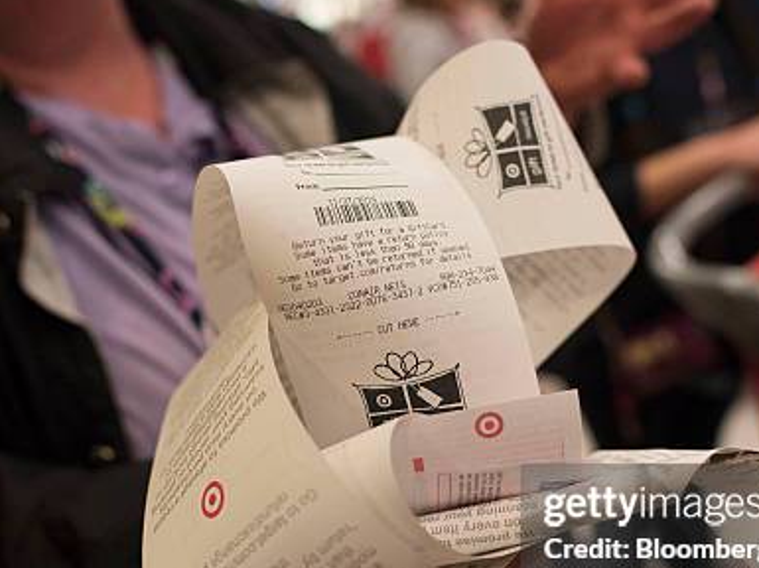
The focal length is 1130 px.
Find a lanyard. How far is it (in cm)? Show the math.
Pixel: (125, 221)
Endpoints: (38, 121), (202, 326)
Span in the image = √((202 − 38)² + (326 − 121)²) = 263 px
Physical span ≈ 12.7 cm
Distance from the camera = focal length × physical span ÷ span in the image = 1130 × 12.7 ÷ 263 = 54.6 cm
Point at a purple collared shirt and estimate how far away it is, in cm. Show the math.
Pixel: (158, 217)
Endpoints: (138, 454), (158, 56)
Span in the image = √((158 − 138)² + (454 − 56)²) = 399 px
Physical span ≈ 19.1 cm
Distance from the camera = focal length × physical span ÷ span in the image = 1130 × 19.1 ÷ 399 = 54.1 cm
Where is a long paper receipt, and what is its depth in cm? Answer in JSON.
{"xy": [373, 373], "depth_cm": 34.0}
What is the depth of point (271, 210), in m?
0.340
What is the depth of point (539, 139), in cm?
38.4
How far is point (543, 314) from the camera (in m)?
0.398
